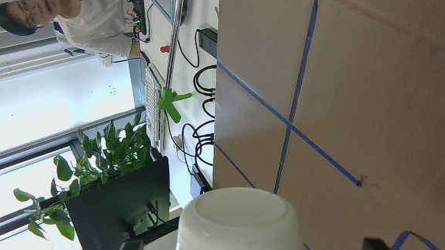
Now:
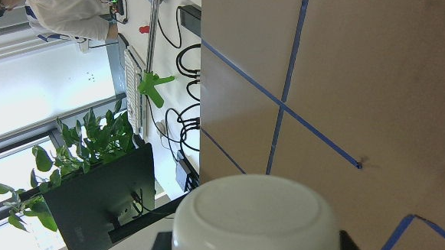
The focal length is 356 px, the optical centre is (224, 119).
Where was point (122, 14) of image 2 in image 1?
[144, 33]
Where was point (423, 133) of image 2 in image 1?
[415, 155]
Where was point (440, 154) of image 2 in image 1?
[430, 175]
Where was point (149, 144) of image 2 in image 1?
[166, 158]
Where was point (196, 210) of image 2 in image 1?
[197, 210]
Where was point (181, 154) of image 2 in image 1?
[195, 167]
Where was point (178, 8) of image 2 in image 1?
[197, 30]
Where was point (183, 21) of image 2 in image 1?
[201, 43]
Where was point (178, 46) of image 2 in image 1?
[195, 65]
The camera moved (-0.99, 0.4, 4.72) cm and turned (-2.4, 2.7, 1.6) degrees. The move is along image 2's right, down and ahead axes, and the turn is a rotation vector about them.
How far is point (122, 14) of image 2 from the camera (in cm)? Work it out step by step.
Same point in image 1: (144, 33)
Lens distortion: small
Without the rotation = (144, 33) rotated by (2.4, -2.7, -1.6) degrees = (123, 18)
Shift in y = 18 - 14 = 4 px, too small to triangulate
Depth ≈ 121.4 cm
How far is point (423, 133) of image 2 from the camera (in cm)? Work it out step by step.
Same point in image 1: (415, 155)
Lens distortion: small
Without the rotation = (415, 155) rotated by (2.4, -2.7, -1.6) degrees = (394, 134)
Shift in x = 394 - 423 = -29 px
Pixels from centre = 394 - 224 = 170 px
Depth = (focal length × move right - pixels from centre × move ahead) / shift = (356 × (-0.99) - 170 × 4.72) / (-29) = (-352.44 - 802.4) / (-29) = -1154.84 / (-29) = 39.8 cm
